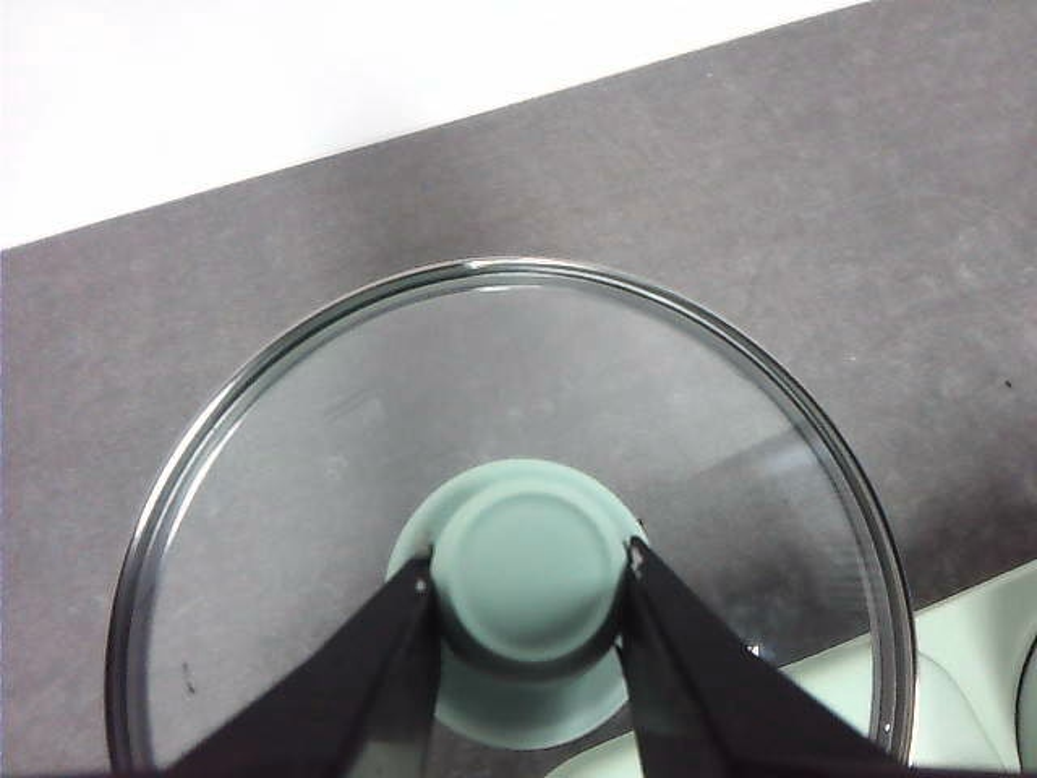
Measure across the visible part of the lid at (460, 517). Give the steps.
True size: about 15.4 cm
Opposite edges: (141, 517), (880, 517)
Size in the image = 880 - 141 = 739 px
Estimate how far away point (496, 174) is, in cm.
46.7
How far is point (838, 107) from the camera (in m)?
0.490
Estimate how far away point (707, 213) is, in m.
0.456
